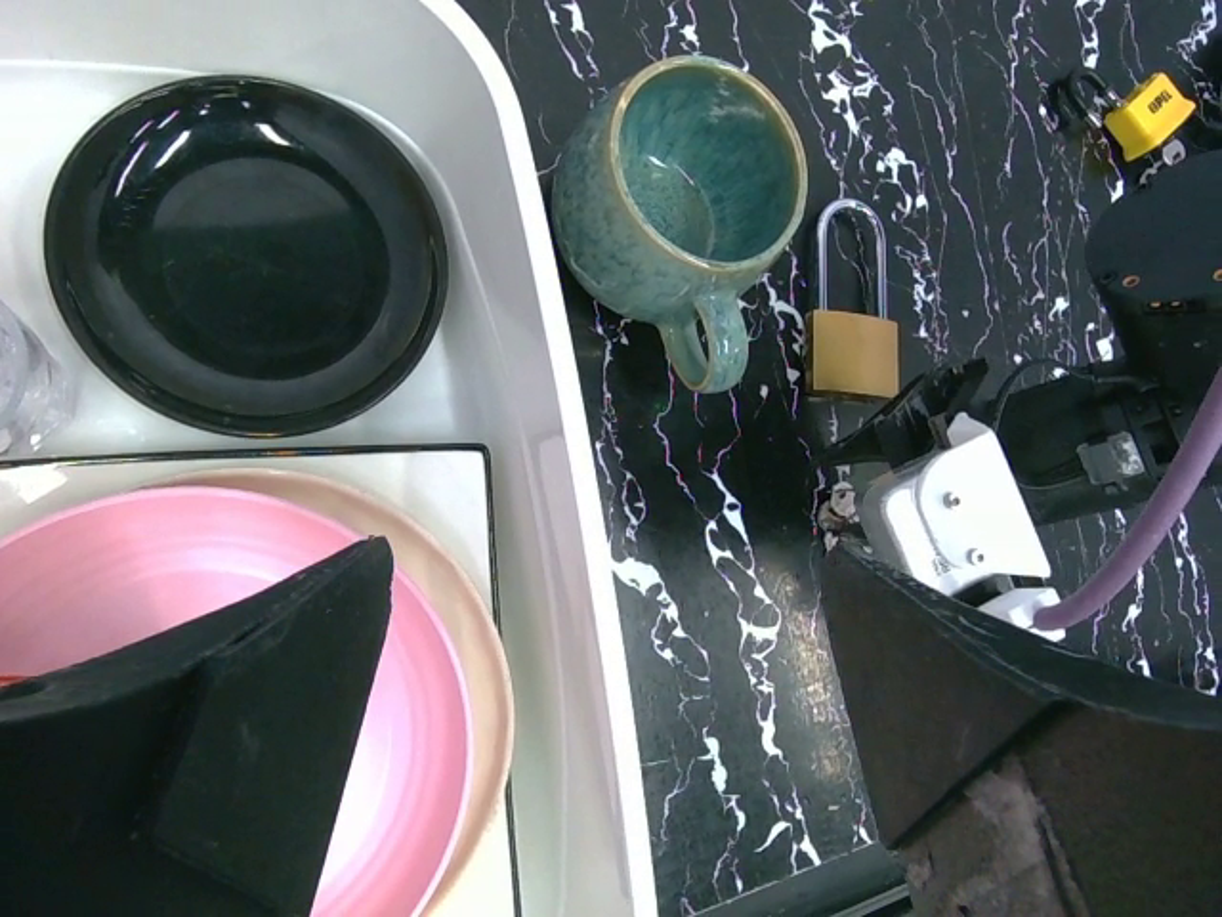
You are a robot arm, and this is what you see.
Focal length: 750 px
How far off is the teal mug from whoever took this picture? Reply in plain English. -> Roughly 38 cm from the viewpoint.
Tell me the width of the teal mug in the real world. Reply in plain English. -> The teal mug: about 10 cm.
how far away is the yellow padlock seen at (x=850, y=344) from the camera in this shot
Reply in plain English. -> Maybe 41 cm.
